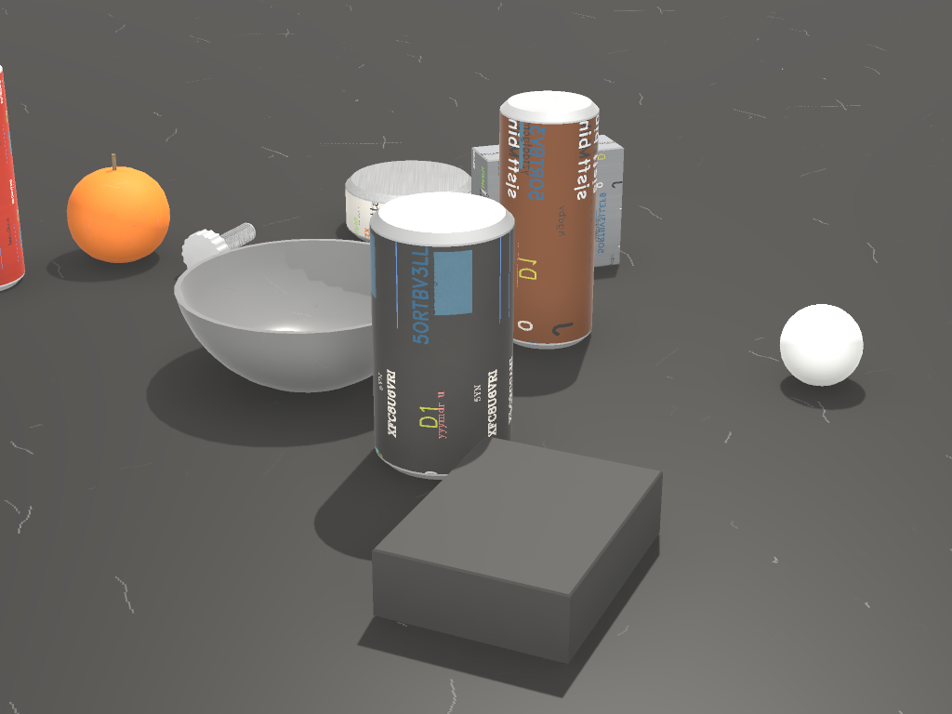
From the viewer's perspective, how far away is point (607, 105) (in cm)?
139.2

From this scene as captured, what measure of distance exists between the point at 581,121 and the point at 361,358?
0.561 feet

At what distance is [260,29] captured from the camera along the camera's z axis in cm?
165.2

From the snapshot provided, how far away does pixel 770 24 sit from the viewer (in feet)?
5.510

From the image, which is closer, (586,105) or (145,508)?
(145,508)

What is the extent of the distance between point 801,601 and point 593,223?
290mm

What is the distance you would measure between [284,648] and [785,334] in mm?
344

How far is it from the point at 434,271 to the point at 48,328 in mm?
309

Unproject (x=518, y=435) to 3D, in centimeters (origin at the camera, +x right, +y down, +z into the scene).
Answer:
(2.1, 3.9, 82.2)

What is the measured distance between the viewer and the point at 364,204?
1.065m

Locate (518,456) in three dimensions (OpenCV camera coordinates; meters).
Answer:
(0.019, 0.044, 0.733)

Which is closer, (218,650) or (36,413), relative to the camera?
(218,650)

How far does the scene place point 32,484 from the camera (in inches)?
30.43

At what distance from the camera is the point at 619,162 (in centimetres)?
101.6

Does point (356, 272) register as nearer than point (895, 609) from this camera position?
No

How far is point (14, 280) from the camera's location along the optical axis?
100.0cm

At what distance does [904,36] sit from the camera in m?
1.632
